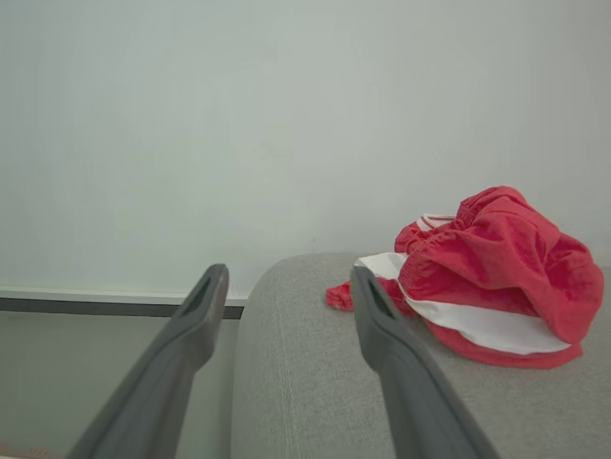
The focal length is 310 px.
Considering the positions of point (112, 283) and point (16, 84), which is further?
point (112, 283)

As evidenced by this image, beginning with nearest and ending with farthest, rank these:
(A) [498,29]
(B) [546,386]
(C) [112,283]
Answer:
(B) [546,386]
(A) [498,29]
(C) [112,283]

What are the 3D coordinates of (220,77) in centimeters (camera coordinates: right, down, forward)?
(-15.0, -26.5, 55.2)

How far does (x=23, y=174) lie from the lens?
0.562 metres

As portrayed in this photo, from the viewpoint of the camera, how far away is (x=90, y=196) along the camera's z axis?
0.601m

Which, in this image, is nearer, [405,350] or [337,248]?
[405,350]

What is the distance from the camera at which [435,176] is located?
27.30 inches

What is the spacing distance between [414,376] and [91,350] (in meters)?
0.777

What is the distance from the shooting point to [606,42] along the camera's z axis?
0.619m

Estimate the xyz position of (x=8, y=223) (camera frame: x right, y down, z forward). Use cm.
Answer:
(-61.4, -1.5, 59.5)

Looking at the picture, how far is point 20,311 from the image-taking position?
26.70 inches

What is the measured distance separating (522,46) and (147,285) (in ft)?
3.020

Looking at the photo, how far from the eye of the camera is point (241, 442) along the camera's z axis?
0.268 metres

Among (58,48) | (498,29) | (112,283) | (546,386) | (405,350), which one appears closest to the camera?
(405,350)

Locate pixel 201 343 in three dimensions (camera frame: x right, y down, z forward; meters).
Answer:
(-0.028, 0.030, 0.078)

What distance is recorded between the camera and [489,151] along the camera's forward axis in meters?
0.686

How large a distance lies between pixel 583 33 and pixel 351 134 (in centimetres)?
48.7

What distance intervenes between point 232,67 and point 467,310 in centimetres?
52.3

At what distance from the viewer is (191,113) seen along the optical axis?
568 millimetres

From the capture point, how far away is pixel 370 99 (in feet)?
1.986

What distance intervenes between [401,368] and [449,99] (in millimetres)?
677

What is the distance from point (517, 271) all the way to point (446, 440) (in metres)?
0.208

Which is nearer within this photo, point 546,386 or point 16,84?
point 546,386
